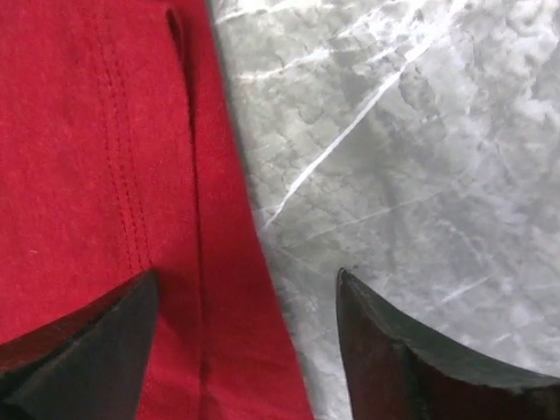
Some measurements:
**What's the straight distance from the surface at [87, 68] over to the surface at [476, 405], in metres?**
0.117

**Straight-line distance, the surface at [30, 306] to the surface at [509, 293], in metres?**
0.163

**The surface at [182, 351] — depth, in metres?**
0.154

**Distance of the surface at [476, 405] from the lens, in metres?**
0.050

